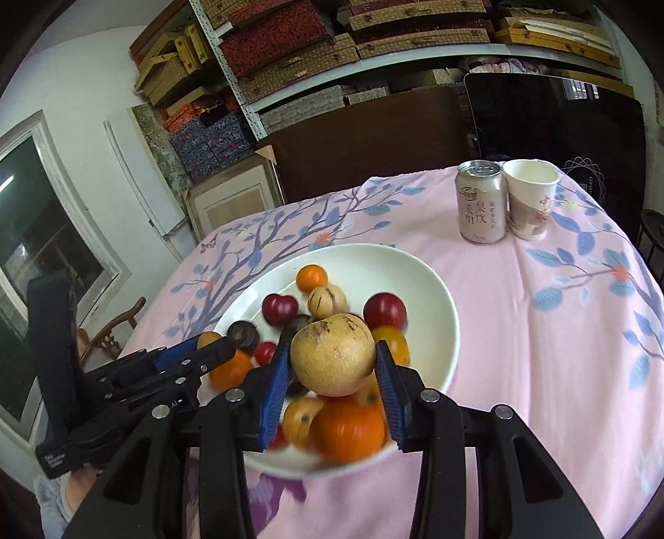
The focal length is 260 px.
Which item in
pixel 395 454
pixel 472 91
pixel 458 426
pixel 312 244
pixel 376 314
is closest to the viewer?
pixel 458 426

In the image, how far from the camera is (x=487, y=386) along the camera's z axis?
16.2 centimetres

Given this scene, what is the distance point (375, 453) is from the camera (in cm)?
13.0

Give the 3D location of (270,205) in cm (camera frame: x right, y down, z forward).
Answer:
(-29.8, -36.5, 113.5)

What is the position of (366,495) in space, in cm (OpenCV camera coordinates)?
(2.3, 15.4, 13.6)

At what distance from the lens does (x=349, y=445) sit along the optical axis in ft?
0.403

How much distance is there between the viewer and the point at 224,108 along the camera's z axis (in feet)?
3.627

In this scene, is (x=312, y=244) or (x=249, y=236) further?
(x=249, y=236)

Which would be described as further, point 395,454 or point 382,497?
point 395,454

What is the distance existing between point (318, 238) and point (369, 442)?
1.067ft

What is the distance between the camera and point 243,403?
0.242ft

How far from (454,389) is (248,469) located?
190mm

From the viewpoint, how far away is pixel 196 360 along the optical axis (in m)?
0.150

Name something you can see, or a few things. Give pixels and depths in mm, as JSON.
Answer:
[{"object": "speckled yellow pear", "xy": [332, 355], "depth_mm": 105}]

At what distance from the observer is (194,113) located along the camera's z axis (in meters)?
1.046

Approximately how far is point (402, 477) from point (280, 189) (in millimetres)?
1132

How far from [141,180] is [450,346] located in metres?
1.554

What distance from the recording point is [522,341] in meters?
0.172
